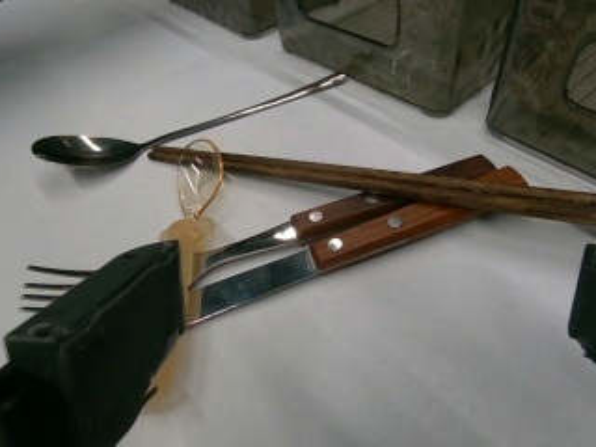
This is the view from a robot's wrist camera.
(1) What's the depth of the metal spoon @ (88, 148) in this frame?
Solution: 23.0 cm
(2) What's the depth of the spot at pixel (338, 21) in this frame?
Solution: 24.3 cm
(3) What's the depth of the spot at pixel (483, 62) in this frame?
Solution: 21.9 cm
(4) What's the depth of the spot at pixel (71, 209) in this frame?
Solution: 21.8 cm
(5) What's the depth of the wood-handled fork @ (248, 244) in this frame?
Solution: 17.9 cm
(6) What's the depth of the spot at pixel (548, 99) in this frame?
Solution: 17.2 cm
(7) Tell me by how much the spot at pixel (349, 267) is farther from the camera than the spot at pixel (194, 412).
Solution: 2.8 cm
(8) Report the depth value at the spot at pixel (82, 267).
Solution: 19.0 cm
